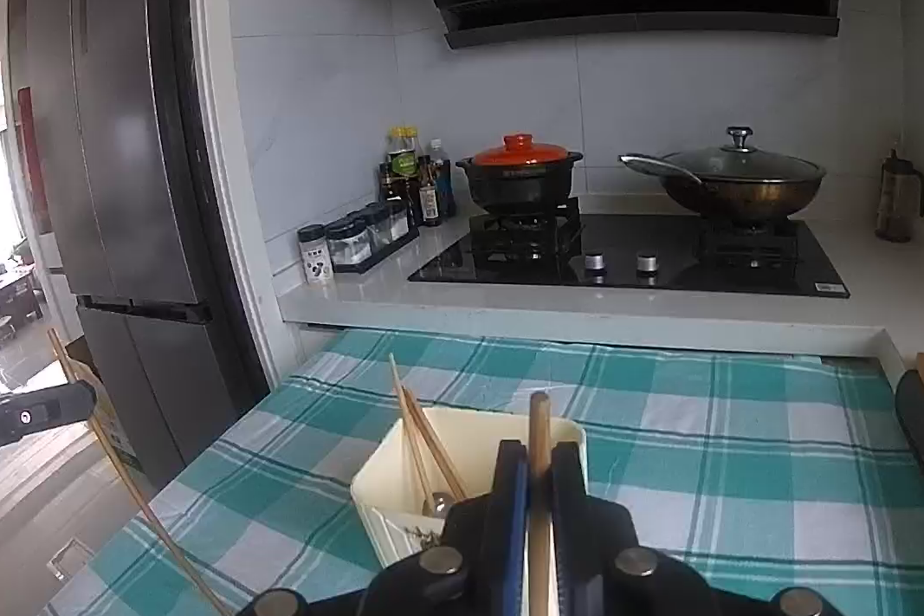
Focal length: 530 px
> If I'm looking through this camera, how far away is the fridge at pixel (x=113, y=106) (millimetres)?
823 millimetres.
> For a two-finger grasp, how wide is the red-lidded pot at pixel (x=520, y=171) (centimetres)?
20.4 centimetres.
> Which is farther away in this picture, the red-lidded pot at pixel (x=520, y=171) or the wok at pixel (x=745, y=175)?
The red-lidded pot.
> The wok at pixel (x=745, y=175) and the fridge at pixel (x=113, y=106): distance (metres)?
1.285 metres.
